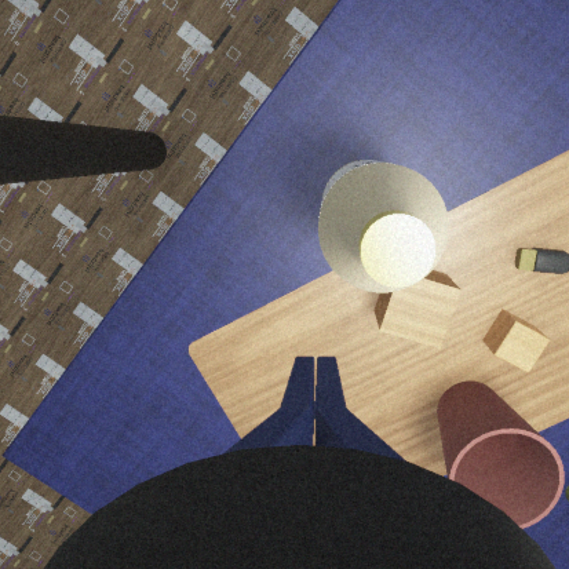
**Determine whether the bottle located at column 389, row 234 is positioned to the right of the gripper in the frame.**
yep

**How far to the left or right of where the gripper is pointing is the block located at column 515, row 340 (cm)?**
Roughly 14.3 centimetres right.

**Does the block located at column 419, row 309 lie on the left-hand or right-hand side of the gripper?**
Looks like right.

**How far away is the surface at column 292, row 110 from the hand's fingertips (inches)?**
10.2 inches from the fingertips.

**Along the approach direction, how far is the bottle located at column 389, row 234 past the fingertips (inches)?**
Roughly 2.3 inches ahead of the tips.

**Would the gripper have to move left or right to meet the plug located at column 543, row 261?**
From what I can see, right.

